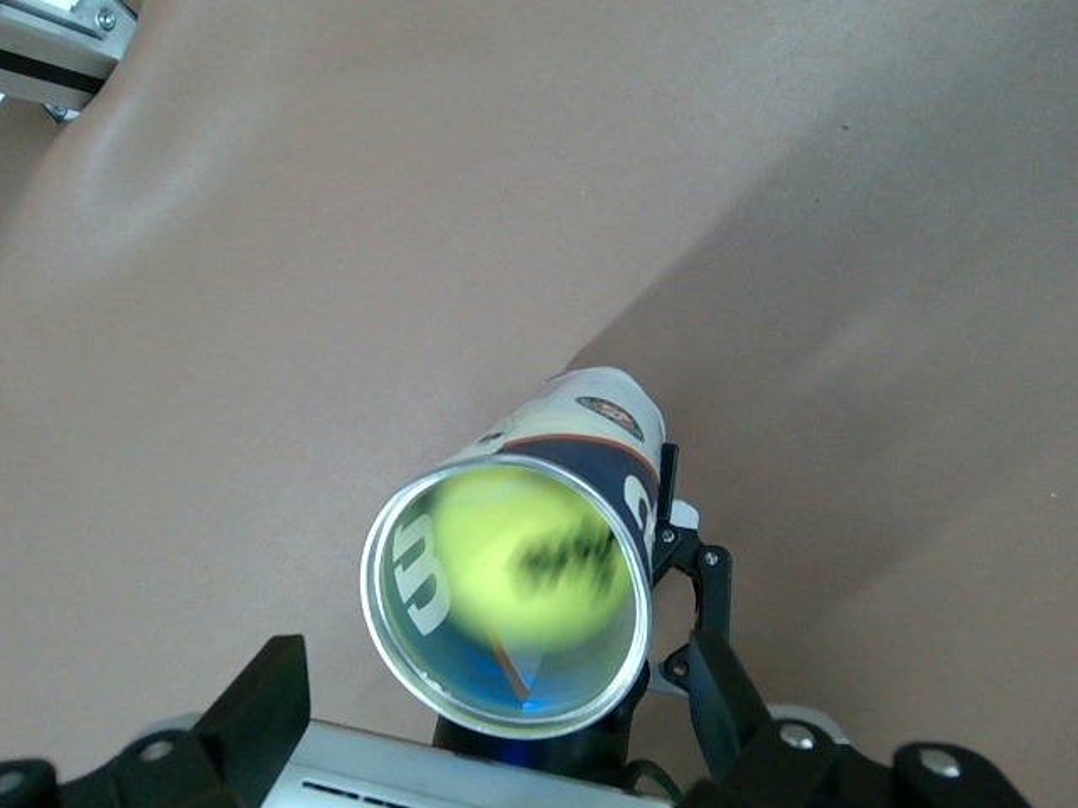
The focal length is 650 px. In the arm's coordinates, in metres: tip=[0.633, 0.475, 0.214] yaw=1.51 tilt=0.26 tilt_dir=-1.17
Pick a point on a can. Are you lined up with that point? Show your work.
Can: pixel (511, 664)
Spot straight below the gripper: (502, 640)
Error right in the image: about 0.003 m
Error up in the image: about -0.005 m
Image right, in the arm's axes = (cos(yaw), sin(yaw)) = (cos(1.51), sin(1.51)) = (0.061, 0.998)
Image up, in the arm's axes = (-sin(yaw), cos(yaw)) = (-0.998, 0.061)
Move = error right * image right + error up * image up = 0.003 * (0.061, 0.998) + (-0.005) * (-0.998, 0.061) = (0.005, 0.003) m
Goal = tip + move = (0.633, 0.475) + (0.005, 0.003) = (0.638, 0.478) m
Length of the move = sqrt(0.005^2 + 0.003^2) = 0.006 m
Lined up (within 0.02 m)? 0.006 < 0.02, so yes
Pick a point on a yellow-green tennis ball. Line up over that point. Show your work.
Yellow-green tennis ball: pixel (533, 563)
Spot straight below the gripper: (502, 640)
Error right in the image: about 0.008 m
Error up in the image: about 0.020 m
Image right, in the arm's axes = (cos(yaw), sin(yaw)) = (cos(1.51), sin(1.51)) = (0.061, 0.998)
Image up, in the arm's axes = (-sin(yaw), cos(yaw)) = (-0.998, 0.061)
Move = error right * image right + error up * image up = 0.008 * (0.061, 0.998) + 0.020 * (-0.998, 0.061) = (-0.019, 0.009) m
Goal = tip + move = (0.633, 0.475) + (-0.019, 0.009) = (0.614, 0.484) m
Length of the move = sqrt((-0.019)^2 + 0.009^2) = 0.021 m
Already lined up (within 0.02 m)? 0.021 >= 0.02, so no
